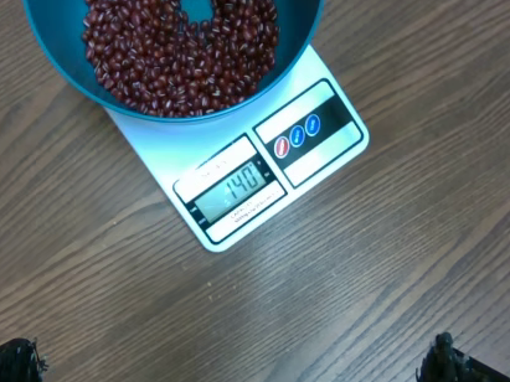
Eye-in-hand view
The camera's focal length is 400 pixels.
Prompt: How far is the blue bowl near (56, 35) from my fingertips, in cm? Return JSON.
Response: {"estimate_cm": 22.8}

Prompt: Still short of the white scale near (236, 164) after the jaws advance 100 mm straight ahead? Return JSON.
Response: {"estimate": true}

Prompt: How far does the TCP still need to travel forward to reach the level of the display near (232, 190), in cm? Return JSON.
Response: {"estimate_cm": 21.1}

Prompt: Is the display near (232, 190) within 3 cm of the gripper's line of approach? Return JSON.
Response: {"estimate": false}

